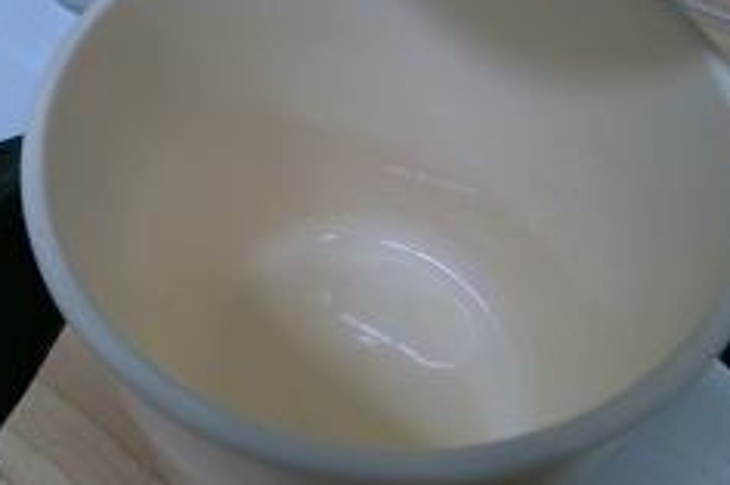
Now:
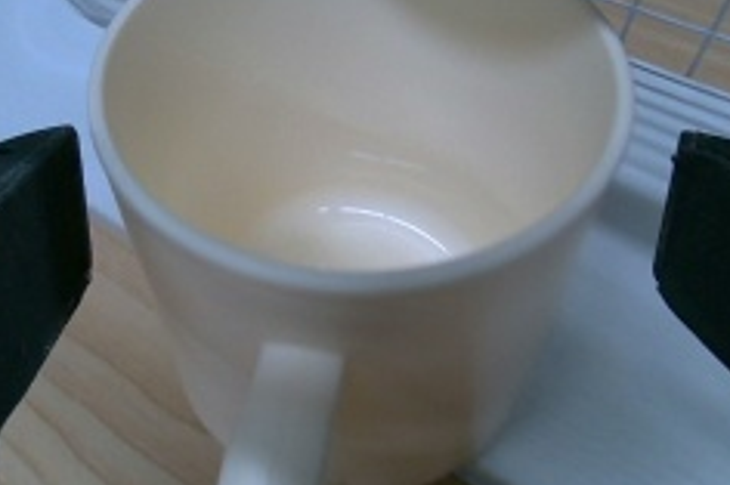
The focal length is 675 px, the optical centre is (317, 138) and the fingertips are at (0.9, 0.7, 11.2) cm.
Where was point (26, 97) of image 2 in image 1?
out of view
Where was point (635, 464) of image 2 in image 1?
out of view
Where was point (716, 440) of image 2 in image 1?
out of view
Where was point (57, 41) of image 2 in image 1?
[24, 29]
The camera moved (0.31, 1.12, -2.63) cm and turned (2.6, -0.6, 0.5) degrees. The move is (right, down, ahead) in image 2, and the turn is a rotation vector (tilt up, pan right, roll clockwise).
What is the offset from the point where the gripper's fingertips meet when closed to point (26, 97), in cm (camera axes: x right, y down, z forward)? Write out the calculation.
In image 1: out of view, so can't triangulate
Depth: about 23.1 cm
Right of the camera = (x - centre x) * depth / focal length = (26 - 317) * 23.1 / 675 = -10.0 cm
Down from the camera = (y - centre y) * depth / focal length = (97 - 138) * 23.1 / 675 = -1.4 cm
Offset = (right, down, depth) - fingertips = (-10.0, -1.4, 23.1) - (0.9, 0.7, 11.2) = (-10.9, -2.1, 11.9) cm
Between the fingers? no
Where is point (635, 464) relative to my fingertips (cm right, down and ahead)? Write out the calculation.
In image 1: out of view, so can't triangulate
Depth: about 14.7 cm
Right of the camera = (x - centre x) * depth / focal length = (635 - 317) * 14.7 / 675 = 6.9 cm
Down from the camera = (y - centre y) * depth / focal length = (464 - 138) * 14.7 / 675 = 7.1 cm
Offset = (right, down, depth) - fingertips = (6.9, 7.1, 14.7) - (0.9, 0.7, 11.2) = (6.0, 6.4, 3.5) cm
Between the fingers? no
